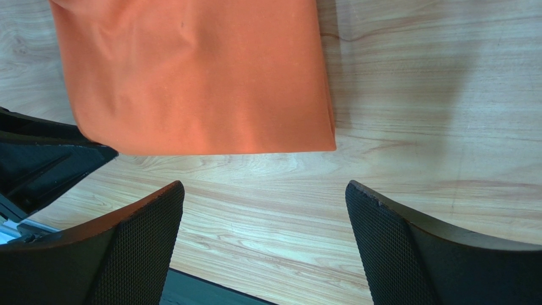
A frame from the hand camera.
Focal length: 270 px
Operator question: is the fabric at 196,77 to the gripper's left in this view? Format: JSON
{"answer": true}
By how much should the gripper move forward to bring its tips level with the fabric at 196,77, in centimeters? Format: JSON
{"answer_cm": 6.3}
